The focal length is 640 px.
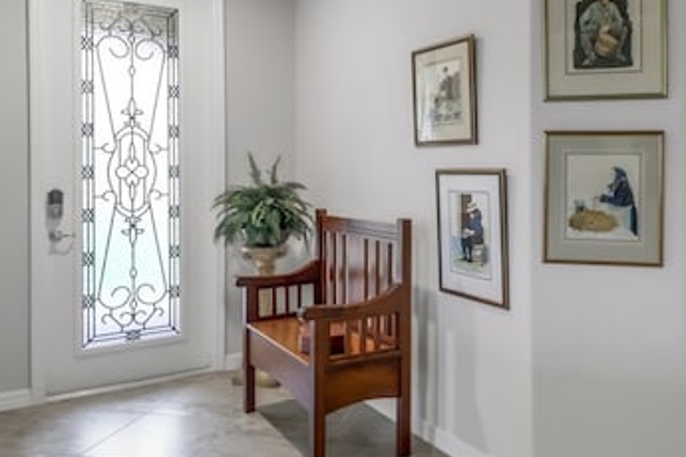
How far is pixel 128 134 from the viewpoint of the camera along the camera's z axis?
3788mm

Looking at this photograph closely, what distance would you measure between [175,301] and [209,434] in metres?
1.09

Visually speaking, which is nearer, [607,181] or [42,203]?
[607,181]

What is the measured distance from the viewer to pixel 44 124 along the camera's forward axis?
3548mm

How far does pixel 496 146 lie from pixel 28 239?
253 centimetres

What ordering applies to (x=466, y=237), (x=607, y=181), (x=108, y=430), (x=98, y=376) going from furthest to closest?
1. (x=98, y=376)
2. (x=108, y=430)
3. (x=466, y=237)
4. (x=607, y=181)

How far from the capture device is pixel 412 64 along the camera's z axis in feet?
9.55

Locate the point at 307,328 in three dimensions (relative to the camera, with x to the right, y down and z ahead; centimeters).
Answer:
(-14, 41, 270)

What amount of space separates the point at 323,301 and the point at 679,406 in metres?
1.92

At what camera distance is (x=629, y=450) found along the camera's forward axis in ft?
7.32

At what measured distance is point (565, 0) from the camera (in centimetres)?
216

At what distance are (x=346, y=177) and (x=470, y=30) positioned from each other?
1306 mm

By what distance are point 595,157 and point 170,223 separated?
2594 millimetres

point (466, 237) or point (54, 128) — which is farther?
point (54, 128)

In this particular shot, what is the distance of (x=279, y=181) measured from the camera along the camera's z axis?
4.19 metres

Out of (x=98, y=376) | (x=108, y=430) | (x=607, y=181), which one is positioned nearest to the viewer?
(x=607, y=181)

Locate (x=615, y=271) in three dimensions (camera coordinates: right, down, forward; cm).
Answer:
(98, 15, 220)

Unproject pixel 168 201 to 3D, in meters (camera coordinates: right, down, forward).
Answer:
(-1.01, -0.17, 3.90)

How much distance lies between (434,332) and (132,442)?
1.44 metres

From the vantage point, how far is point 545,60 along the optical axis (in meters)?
2.20

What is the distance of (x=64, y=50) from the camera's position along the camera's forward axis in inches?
141

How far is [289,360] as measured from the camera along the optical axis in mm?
2823
